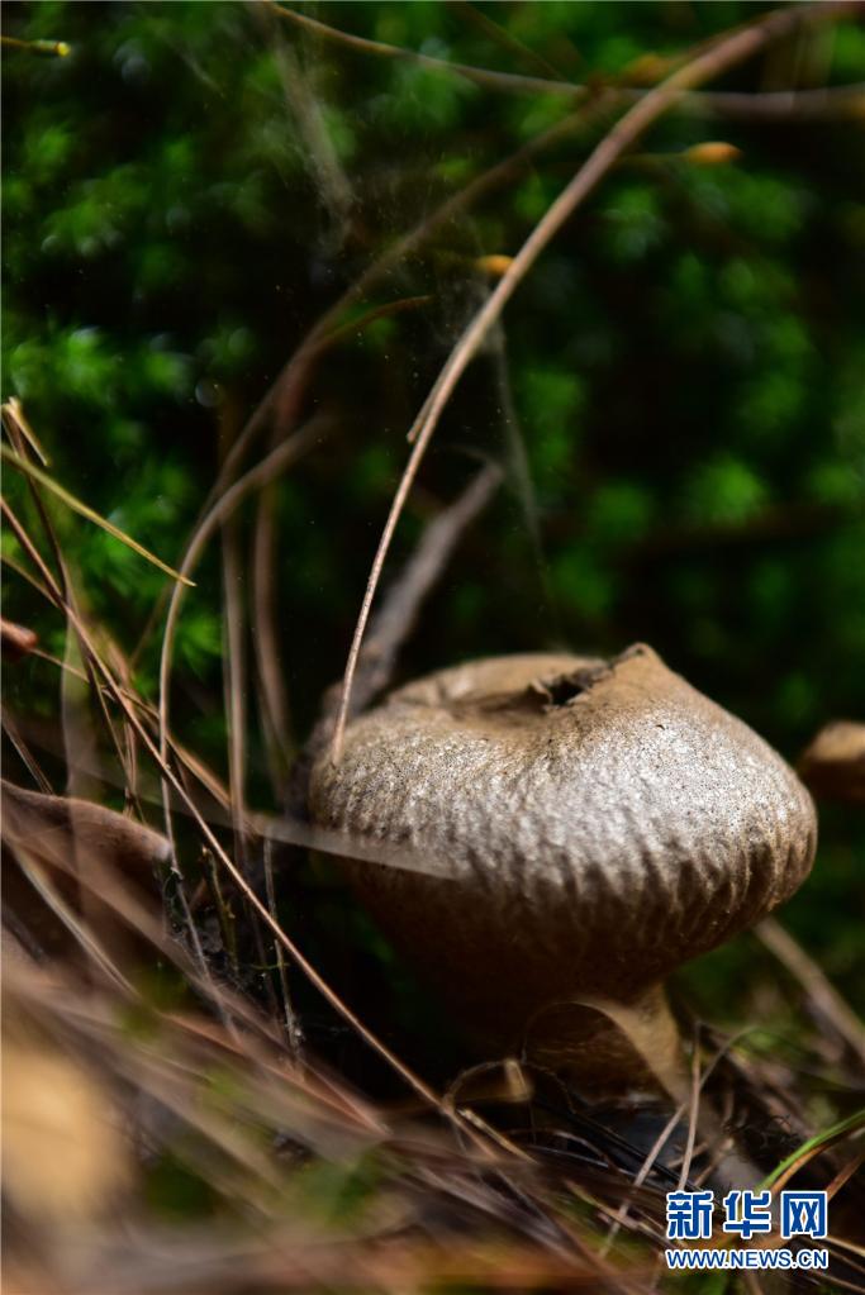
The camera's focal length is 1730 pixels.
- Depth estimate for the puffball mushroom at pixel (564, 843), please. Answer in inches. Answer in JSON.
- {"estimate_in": 4.9}
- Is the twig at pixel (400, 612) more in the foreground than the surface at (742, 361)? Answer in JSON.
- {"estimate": true}
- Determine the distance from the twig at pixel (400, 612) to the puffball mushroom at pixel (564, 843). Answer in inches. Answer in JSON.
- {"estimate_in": 1.7}
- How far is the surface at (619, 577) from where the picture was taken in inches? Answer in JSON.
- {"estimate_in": 7.9}
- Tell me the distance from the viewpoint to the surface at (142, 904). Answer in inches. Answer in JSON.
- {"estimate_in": 4.8}
